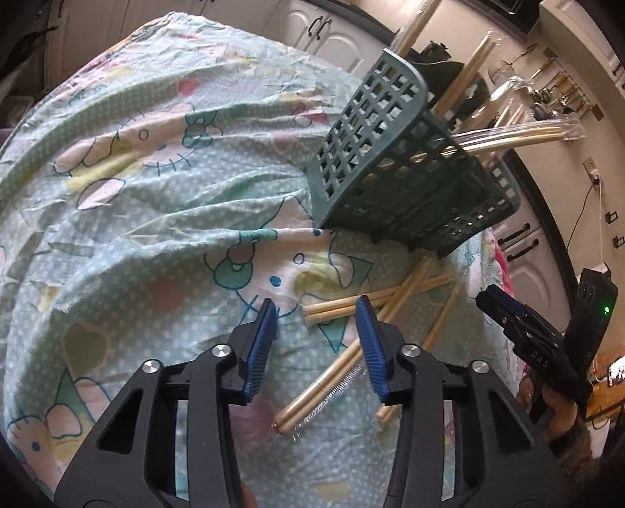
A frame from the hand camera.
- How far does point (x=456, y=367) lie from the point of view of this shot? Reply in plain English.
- Depth: 0.069 m.
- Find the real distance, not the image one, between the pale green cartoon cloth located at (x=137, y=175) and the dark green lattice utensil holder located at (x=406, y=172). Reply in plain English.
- The distance is about 0.165 m.
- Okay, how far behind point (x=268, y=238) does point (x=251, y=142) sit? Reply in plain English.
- Roughly 0.035 m.
